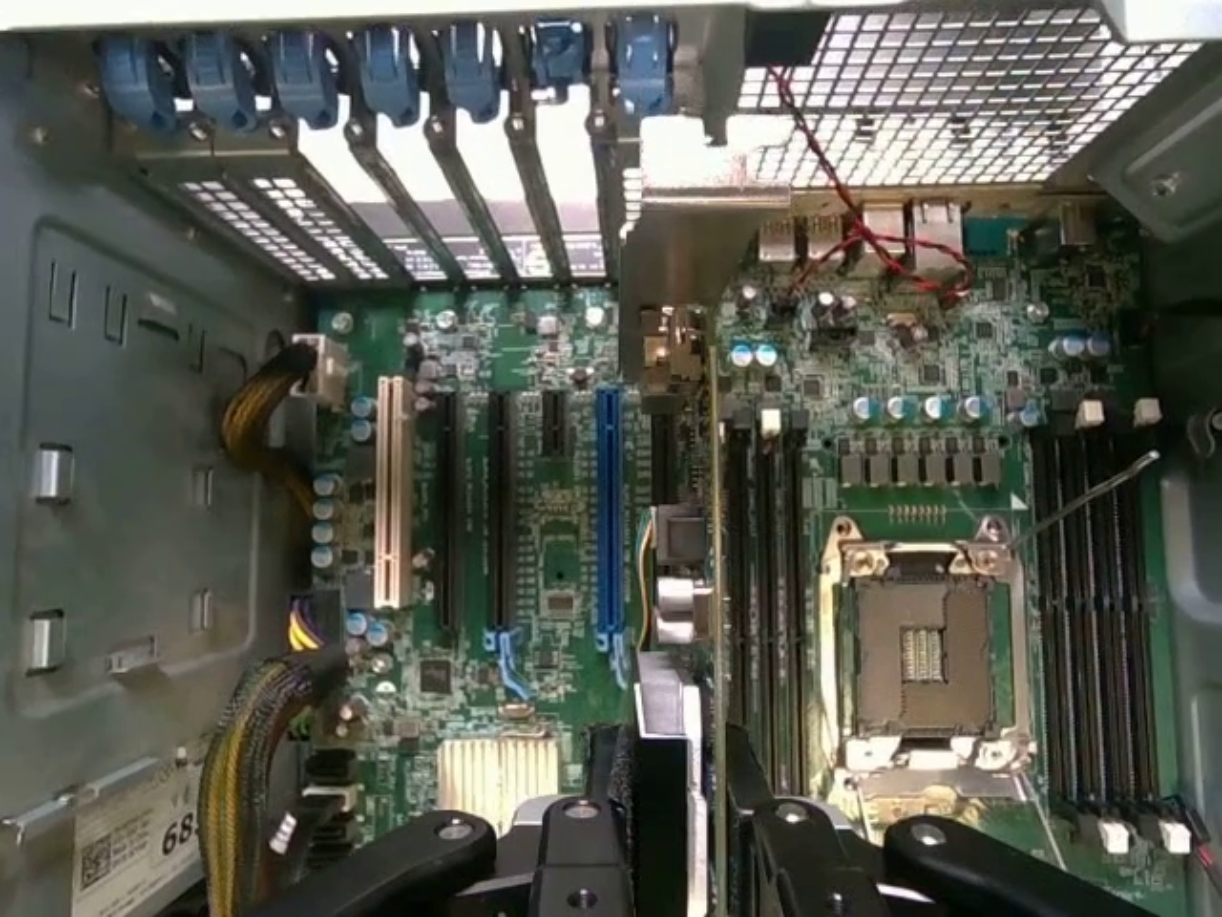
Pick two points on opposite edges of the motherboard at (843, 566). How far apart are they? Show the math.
True size ≈ 31.8 cm
Edges: (314, 566), (1161, 566)
Size in the image = 1161 - 314 = 847 px
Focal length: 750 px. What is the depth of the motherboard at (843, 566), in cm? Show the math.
Distance from the camera = focal length * true size / size in the image = 750 * 31.8 / 847 = 28.2 cm
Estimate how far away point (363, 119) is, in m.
0.188
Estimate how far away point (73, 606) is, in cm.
17.8
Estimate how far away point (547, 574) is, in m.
0.287
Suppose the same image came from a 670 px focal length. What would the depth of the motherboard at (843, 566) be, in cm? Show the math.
Distance from the camera = focal length * true size / size in the image = 670 * 31.8 / 847 = 25.2 cm
